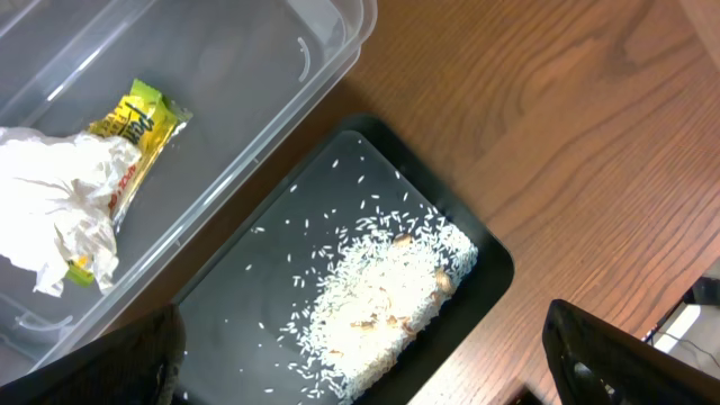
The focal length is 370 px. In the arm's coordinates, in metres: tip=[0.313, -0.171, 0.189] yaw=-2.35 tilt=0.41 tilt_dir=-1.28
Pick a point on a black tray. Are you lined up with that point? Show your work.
Black tray: at (231, 298)
Spot straight below the gripper: (306, 227)
Gap right in the picture ≈ -0.059 m
Gap up in the picture ≈ -0.054 m
Picture right, in the arm's axes = (cos(yaw), sin(yaw)) = (cos(-2.35), sin(-2.35)) = (-0.703, -0.711)
Picture up, in the arm's axes = (-sin(yaw), cos(yaw)) = (0.711, -0.703)
Move = gap right * picture right + gap up * picture up = -0.059 * (-0.703, -0.711) + (-0.054) * (0.711, -0.703) = (0.003, 0.080) m
Target = tip + move = (0.313, -0.171) + (0.003, 0.080) = (0.316, -0.091) m
Length of the move = sqrt(0.003^2 + 0.080^2) = 0.080 m
Lined up (within 0.02 m)? 0.080 >= 0.02, so no
